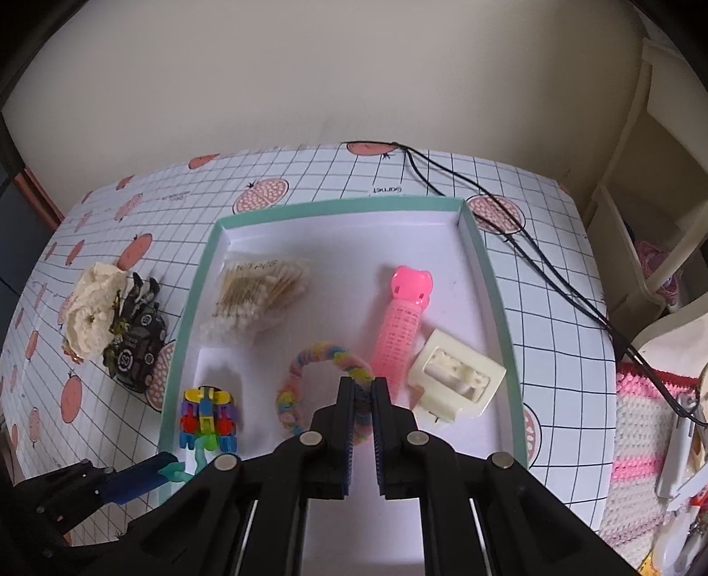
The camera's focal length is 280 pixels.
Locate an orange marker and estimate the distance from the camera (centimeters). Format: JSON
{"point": null, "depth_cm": null}

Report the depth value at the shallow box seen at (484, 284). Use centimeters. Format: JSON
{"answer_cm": 19.1}

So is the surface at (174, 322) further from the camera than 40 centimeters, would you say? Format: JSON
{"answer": false}

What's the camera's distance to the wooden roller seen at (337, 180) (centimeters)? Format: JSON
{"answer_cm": null}

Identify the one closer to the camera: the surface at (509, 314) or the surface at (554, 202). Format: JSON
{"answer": "surface at (509, 314)"}

